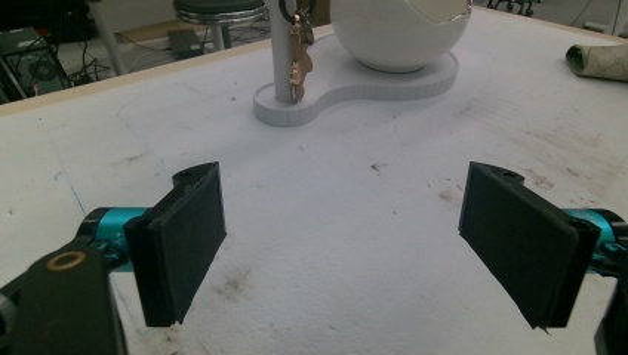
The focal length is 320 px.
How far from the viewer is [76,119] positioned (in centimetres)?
27.6

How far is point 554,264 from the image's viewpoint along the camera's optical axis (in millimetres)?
69

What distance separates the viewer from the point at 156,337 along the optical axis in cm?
14.2

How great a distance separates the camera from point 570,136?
27.3 centimetres

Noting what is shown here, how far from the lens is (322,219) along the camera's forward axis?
19.6 centimetres

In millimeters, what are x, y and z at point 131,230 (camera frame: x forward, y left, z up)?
(67, 38, -11)

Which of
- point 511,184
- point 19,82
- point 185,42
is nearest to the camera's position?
point 511,184

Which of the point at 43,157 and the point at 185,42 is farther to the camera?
the point at 185,42

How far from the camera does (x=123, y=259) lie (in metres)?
0.075

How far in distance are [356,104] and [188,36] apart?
236.7 cm

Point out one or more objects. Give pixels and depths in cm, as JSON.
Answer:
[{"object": "bowl", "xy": [400, 28], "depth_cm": 27.6}]

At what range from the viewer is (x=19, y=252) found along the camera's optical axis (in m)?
0.174

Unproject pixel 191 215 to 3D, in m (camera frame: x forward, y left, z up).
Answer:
(0.082, 0.031, -0.010)

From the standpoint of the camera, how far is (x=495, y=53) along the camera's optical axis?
421 mm

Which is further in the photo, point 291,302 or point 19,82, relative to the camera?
point 19,82

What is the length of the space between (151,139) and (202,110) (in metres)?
0.056

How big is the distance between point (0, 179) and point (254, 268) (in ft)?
0.632

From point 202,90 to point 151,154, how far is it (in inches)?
4.19
